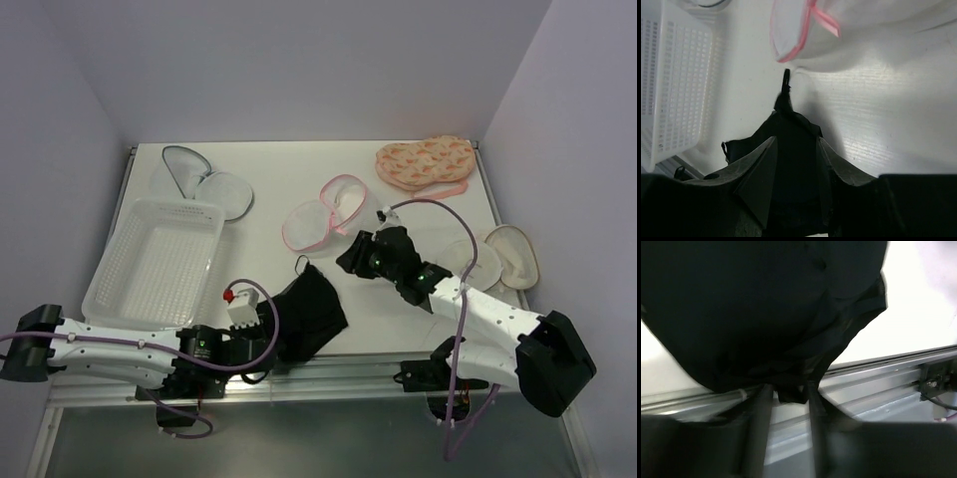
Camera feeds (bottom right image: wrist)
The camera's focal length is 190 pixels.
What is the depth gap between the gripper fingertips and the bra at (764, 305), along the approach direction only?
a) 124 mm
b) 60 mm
b
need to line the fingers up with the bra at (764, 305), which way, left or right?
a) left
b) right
a
